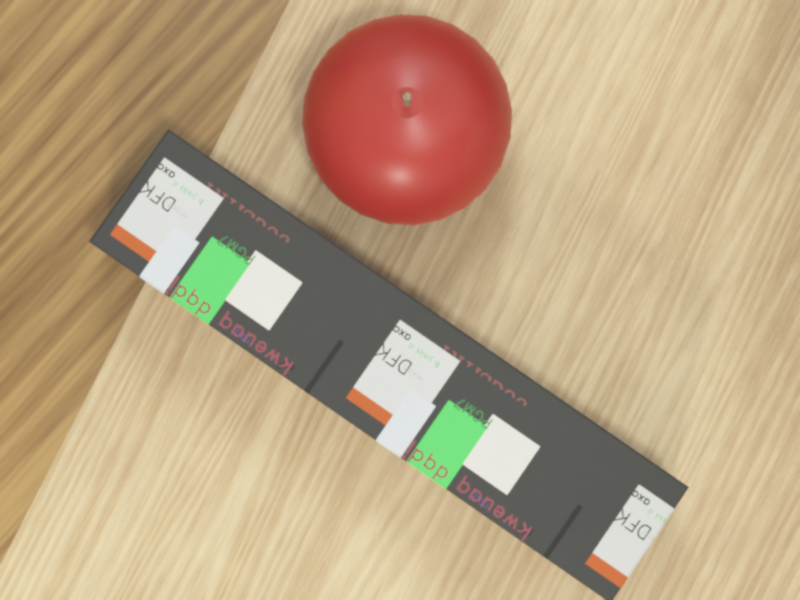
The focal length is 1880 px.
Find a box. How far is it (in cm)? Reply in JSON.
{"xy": [389, 365], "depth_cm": 60.2}
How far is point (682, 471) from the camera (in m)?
0.637
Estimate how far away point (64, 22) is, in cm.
65.0
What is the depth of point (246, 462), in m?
0.638
